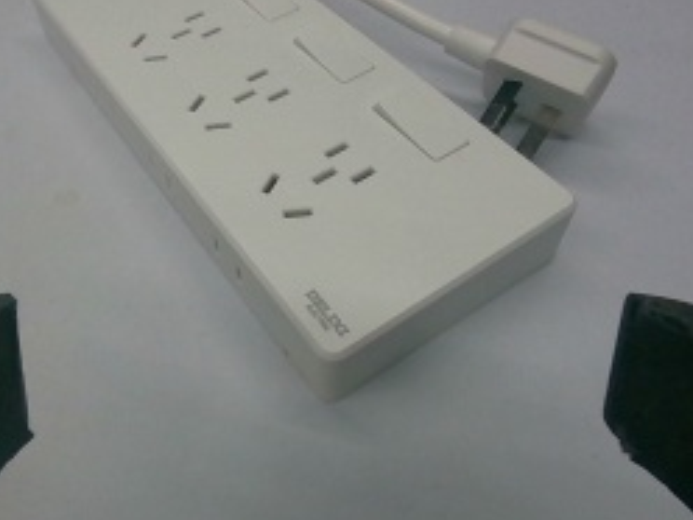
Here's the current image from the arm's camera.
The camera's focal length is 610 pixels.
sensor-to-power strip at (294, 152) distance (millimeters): 183
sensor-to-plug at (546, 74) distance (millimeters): 198
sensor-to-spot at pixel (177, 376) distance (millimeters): 164
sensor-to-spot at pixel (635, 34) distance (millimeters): 260
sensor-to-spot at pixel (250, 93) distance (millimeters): 198
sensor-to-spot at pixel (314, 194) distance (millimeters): 174
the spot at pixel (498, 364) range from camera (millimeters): 172
